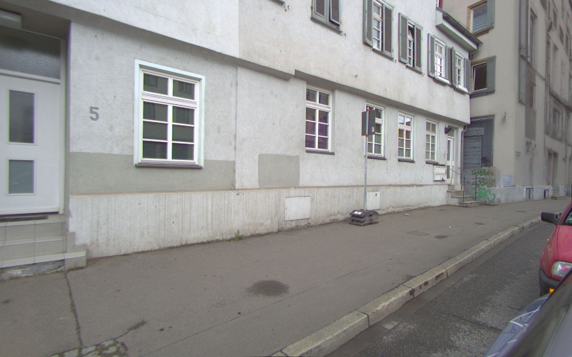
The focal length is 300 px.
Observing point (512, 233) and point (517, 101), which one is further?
point (517, 101)

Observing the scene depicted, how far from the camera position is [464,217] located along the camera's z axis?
359 inches

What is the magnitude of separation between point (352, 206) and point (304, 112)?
2.97 m

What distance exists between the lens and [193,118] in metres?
5.56

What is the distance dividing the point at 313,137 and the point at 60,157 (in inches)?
217

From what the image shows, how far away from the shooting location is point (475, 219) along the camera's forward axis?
8898mm

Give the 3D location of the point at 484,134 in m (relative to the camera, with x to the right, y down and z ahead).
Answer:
(9.37, -1.84, 13.72)

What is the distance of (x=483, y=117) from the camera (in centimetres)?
1363

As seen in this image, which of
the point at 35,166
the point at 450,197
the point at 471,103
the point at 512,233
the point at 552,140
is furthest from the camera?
the point at 552,140

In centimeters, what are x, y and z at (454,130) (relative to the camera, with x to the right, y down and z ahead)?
(791, -196, 1355)

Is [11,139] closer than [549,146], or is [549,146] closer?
[11,139]

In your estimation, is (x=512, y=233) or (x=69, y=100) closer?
(x=69, y=100)

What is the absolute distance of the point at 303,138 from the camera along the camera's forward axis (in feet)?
23.9

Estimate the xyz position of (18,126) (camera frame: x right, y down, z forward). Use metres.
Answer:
(-4.97, -0.88, 5.56)

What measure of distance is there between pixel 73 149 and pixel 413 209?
10047mm

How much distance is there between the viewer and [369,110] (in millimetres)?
7825

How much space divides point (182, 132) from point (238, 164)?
4.07ft

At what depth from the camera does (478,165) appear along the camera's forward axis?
14.0m

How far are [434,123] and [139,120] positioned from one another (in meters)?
11.2

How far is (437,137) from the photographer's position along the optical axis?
12.3m

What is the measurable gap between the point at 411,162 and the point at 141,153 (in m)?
9.09

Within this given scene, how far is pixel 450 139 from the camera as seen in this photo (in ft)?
44.9

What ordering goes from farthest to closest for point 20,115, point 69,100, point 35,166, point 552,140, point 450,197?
point 552,140 > point 450,197 > point 20,115 > point 35,166 > point 69,100
